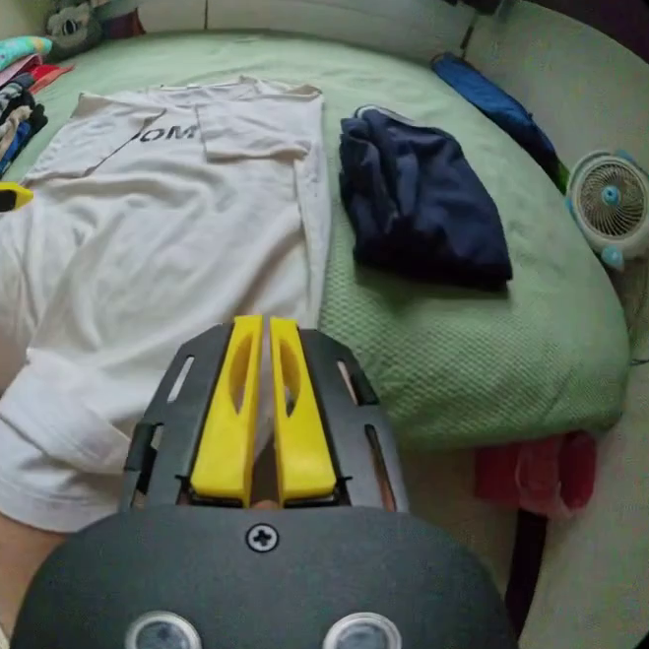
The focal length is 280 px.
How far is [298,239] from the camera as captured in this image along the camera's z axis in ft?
0.872

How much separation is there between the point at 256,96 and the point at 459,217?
1.409 ft

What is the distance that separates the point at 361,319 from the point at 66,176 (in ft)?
1.518

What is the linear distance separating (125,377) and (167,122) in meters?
0.422

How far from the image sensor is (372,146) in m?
0.278

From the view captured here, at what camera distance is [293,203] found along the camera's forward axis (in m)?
0.287

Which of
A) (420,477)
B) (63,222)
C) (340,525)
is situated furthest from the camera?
(420,477)

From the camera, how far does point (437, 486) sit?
0.689 meters

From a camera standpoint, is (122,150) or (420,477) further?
(420,477)

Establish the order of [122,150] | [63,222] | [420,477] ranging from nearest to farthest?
[63,222], [122,150], [420,477]

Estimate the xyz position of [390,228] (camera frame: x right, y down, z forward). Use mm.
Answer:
(62, -86, 242)

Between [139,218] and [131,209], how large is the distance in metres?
0.023

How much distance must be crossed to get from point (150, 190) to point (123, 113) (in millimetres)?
287

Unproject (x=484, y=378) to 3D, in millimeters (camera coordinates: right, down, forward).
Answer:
(179, 58, 280)

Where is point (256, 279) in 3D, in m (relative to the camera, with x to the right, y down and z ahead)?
(-0.060, -0.041, 0.238)

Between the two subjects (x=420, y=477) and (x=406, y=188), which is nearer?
(x=406, y=188)

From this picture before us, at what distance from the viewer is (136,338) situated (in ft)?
0.653

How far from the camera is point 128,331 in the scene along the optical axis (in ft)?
0.654

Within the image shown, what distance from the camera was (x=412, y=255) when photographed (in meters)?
0.269

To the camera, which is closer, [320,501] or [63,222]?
[320,501]

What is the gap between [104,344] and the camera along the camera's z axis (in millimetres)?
190

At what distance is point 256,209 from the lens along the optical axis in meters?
0.274

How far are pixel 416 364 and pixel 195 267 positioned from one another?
0.228 meters
